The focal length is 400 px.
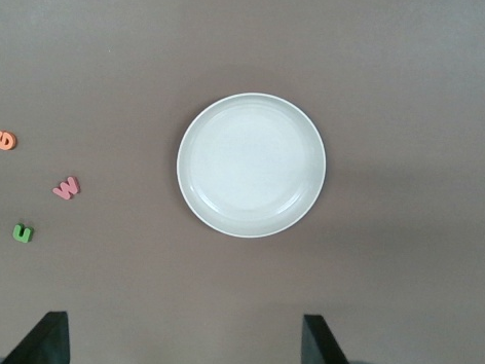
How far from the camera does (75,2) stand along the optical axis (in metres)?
0.484

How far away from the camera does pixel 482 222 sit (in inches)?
23.44

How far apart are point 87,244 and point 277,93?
0.350 metres

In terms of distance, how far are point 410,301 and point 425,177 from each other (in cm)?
19.4

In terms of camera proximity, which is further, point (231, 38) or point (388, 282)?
point (388, 282)

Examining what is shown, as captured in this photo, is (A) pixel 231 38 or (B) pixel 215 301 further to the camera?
(B) pixel 215 301

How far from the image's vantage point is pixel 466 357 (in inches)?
25.88

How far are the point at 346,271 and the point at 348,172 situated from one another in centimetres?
15.4

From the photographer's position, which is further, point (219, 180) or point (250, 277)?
point (250, 277)

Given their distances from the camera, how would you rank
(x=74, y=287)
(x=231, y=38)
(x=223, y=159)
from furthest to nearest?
(x=74, y=287) → (x=223, y=159) → (x=231, y=38)

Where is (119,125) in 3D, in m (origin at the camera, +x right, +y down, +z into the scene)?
(-0.167, -0.078, 0.529)

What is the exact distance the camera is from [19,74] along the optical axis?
50.3cm

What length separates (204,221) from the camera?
549mm

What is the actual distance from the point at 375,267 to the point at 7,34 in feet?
1.983

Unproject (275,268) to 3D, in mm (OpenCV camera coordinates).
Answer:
(49, 128, 599)

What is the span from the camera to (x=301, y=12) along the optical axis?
50.4cm

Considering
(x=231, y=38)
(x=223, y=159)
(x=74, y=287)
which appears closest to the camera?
(x=231, y=38)

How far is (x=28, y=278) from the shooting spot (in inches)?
22.99

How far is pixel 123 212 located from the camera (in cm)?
56.3

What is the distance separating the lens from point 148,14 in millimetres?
494

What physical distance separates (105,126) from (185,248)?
20.9cm

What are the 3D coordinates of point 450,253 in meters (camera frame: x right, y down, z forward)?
(0.306, 0.105, 0.606)

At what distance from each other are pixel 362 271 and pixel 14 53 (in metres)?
0.574
